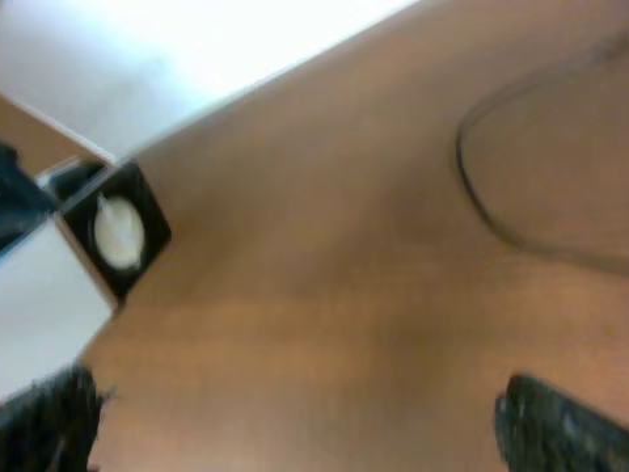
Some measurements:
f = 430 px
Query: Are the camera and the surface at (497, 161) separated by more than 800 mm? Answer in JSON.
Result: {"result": false}
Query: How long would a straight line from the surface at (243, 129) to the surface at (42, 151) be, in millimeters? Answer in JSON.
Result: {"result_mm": 559}
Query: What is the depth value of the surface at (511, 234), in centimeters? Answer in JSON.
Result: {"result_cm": 34.1}
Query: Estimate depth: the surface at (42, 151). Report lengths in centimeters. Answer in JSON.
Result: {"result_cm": 95.9}
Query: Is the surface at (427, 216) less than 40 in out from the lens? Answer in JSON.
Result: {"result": true}
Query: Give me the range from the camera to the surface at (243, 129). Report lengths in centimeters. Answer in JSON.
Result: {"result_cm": 72.4}
